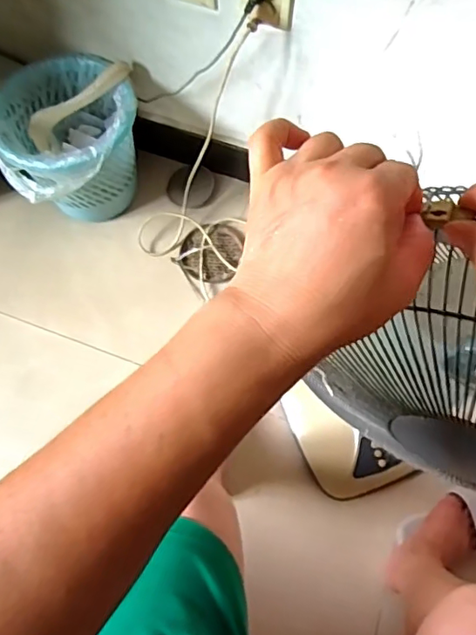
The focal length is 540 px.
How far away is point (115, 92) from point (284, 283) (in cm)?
93.5

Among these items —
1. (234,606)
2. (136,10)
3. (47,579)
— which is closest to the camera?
(47,579)

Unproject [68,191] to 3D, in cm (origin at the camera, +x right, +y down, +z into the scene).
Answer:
(-32.3, -24.2, 102.3)

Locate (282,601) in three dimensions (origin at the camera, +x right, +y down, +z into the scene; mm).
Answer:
(76, 483, 994)

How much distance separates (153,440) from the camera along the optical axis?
0.777 ft

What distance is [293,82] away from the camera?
92.3cm

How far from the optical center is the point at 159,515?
253 millimetres

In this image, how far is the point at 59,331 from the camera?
48.87 inches

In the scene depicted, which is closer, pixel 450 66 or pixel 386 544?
pixel 450 66

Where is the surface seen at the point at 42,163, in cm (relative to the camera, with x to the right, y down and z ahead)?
(-35.0, -27.7, 95.6)

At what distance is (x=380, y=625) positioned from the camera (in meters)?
0.97

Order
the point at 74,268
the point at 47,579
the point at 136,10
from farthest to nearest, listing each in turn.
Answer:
the point at 74,268 > the point at 136,10 > the point at 47,579

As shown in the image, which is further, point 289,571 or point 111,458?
point 289,571

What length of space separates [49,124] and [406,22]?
0.70m

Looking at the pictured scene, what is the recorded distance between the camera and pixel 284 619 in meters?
0.98

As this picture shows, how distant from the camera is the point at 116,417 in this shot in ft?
0.79

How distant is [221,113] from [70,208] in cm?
38.9

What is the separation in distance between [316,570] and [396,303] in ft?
2.85

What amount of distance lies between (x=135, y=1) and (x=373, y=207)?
2.754 feet

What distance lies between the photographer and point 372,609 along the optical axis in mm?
978

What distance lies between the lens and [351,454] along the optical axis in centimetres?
101.2

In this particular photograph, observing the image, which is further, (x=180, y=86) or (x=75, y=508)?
(x=180, y=86)

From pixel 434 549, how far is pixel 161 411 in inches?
32.90
